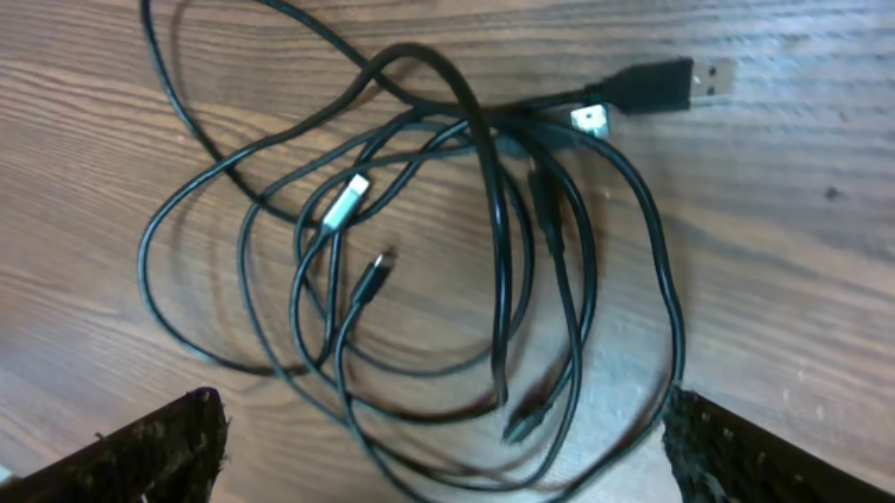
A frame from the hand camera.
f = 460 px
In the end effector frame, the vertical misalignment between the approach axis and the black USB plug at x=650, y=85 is 5.4 centimeters up.
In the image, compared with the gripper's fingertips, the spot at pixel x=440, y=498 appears lower.
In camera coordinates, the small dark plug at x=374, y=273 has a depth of 22.9 centimeters.
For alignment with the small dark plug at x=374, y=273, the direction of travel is left.
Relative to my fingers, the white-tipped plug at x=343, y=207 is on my left.
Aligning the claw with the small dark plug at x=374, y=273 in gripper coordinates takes 3.7 centimeters left and 3.8 centimeters down.
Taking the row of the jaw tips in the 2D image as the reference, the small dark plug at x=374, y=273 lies above it.
